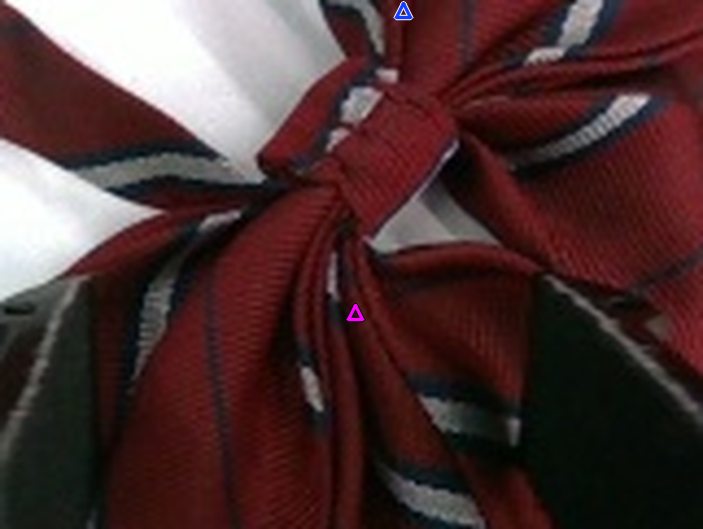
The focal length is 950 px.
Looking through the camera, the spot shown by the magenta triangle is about 3.9 in away.
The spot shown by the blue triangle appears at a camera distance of 4.2 in.
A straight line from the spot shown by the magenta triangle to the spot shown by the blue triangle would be 1.3 in long.
